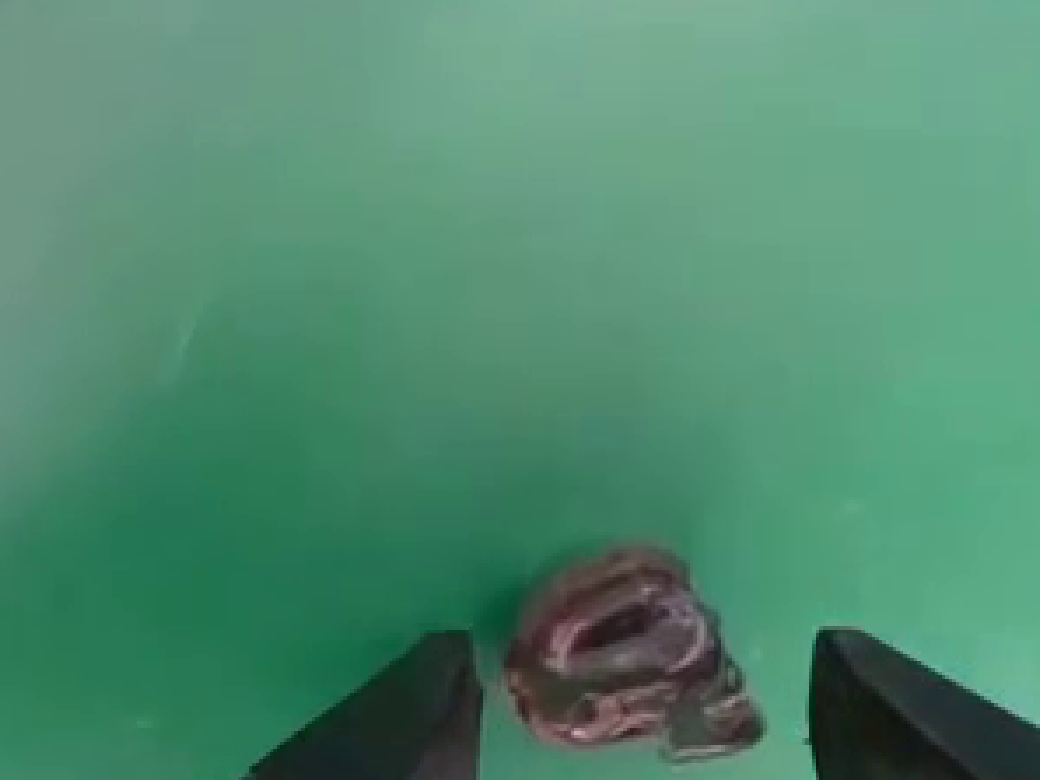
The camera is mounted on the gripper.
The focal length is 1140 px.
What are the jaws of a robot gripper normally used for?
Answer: Grasping and holding things
Hey, how wide's the object at [628, 655], in cm? A rough figure will do. Write numbers in words.
Answer: Two centimetres
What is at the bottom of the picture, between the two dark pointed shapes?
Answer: It is a shiny, dark reddish-brown lump with a hollow in it.
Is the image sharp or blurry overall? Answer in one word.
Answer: Blurry
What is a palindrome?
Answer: A palindrome is a word or phrase that reads the same forwards and backwards.
